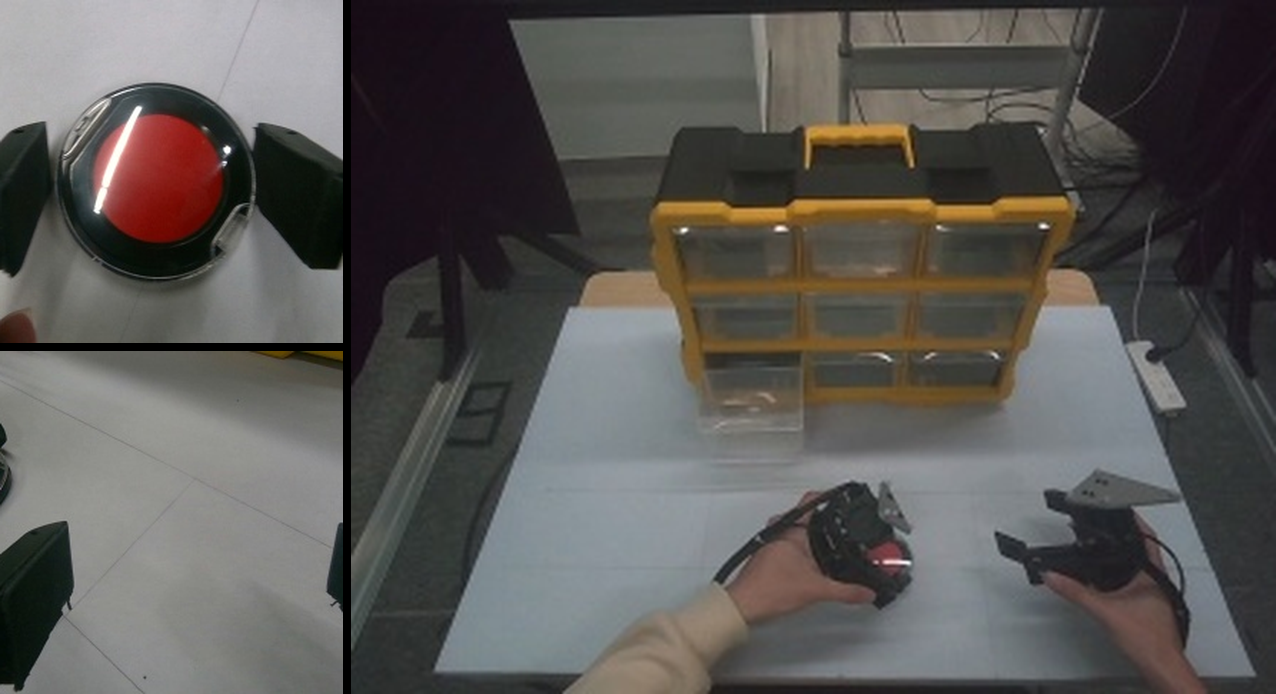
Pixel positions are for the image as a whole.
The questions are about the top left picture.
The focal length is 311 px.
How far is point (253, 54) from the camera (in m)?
0.116
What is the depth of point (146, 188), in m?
0.098
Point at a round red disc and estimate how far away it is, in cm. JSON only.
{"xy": [156, 177], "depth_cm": 9.9}
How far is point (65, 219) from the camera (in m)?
0.096
